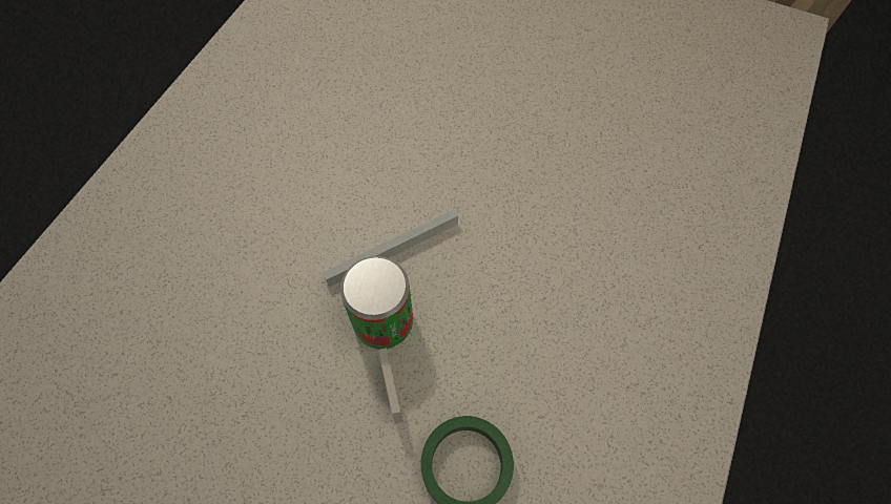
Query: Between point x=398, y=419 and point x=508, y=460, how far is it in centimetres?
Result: roughly 12.6cm
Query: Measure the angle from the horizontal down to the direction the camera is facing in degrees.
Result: roughly 63 deg
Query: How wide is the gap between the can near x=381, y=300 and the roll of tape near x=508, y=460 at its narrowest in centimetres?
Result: roughly 10.9cm
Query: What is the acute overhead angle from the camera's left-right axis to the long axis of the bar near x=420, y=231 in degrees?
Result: roughly 29 deg
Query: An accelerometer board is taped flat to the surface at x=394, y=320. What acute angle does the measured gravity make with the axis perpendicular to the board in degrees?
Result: roughly 90 deg
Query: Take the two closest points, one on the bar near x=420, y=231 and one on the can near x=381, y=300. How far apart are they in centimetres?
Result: roughly 3.7cm
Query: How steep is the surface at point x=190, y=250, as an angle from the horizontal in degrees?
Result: roughly 0 deg
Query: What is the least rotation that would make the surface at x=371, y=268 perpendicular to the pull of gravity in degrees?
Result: roughly 0 deg
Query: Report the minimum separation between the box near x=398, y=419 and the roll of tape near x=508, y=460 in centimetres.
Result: roughly 3.6cm
